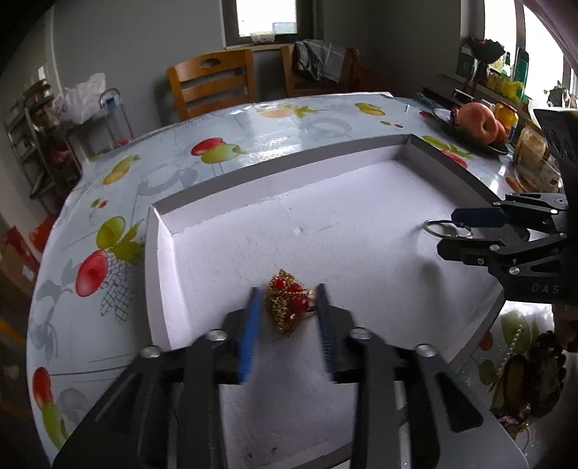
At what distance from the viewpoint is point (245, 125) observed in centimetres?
33.5

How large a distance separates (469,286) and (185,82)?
3.900ft

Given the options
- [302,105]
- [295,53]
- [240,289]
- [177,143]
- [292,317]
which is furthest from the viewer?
[295,53]

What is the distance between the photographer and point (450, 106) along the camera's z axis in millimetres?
411

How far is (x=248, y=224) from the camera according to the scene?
18.1 centimetres

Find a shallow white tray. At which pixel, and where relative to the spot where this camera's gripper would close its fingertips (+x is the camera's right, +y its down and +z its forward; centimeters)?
[275,184], offset (-1.3, -8.3, 6.3)

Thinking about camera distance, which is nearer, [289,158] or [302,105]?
[289,158]

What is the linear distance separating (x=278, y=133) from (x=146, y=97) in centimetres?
98.5

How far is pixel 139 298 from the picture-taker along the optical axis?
0.459ft

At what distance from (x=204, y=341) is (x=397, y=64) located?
1402mm

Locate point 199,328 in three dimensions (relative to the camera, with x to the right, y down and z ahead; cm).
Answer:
(-5.7, 5.6, 12.4)

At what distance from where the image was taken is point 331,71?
85.4 centimetres

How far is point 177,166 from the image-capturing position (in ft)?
0.851

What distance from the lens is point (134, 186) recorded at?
24.0 cm

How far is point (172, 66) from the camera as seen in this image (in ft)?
2.190

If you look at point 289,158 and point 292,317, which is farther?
point 289,158

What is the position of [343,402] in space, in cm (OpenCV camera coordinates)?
(2.9, 8.9, 9.4)

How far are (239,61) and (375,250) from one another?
1118mm

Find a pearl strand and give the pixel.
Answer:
[512, 346]
